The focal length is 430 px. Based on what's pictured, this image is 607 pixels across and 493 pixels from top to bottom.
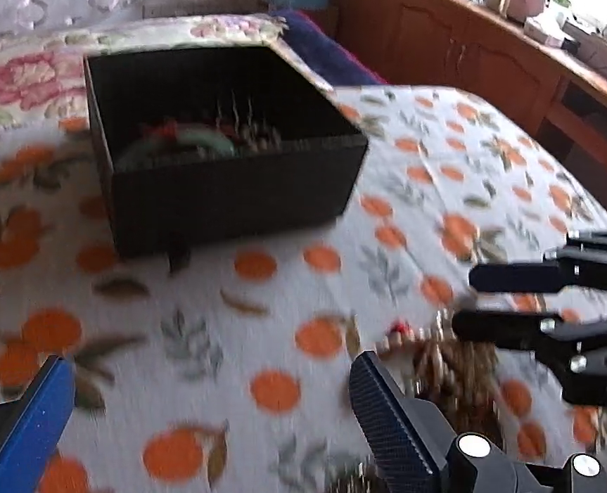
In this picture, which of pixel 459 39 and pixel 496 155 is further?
pixel 459 39

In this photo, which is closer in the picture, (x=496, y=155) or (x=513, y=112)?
(x=496, y=155)

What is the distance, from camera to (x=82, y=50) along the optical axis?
92.3 cm

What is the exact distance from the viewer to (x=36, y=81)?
796 millimetres

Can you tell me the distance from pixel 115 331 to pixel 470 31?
1.52 meters

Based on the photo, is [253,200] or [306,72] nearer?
[253,200]

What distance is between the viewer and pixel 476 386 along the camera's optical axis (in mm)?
177

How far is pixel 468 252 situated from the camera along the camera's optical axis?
26.1cm

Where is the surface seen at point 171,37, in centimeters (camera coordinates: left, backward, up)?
(34.0, -104.8, 57.7)

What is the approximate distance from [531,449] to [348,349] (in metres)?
0.11

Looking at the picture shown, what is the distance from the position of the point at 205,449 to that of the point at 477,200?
25.4cm

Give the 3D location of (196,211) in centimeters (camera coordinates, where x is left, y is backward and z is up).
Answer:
(4.8, -19.0, 1.6)

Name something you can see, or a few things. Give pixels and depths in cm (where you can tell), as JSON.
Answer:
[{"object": "wooden cabinet", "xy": [459, 35], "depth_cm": 132.9}, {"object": "green bangle", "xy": [181, 137]}, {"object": "open black box", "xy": [221, 161], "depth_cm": 17.6}, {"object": "orange-print bedspread", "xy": [185, 344], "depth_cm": 17.4}]

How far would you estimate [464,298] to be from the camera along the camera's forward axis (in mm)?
232

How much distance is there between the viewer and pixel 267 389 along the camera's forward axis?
169mm

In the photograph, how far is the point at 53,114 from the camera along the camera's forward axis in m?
0.72

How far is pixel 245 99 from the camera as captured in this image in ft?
0.94

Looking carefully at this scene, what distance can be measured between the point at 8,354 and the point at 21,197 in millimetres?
103
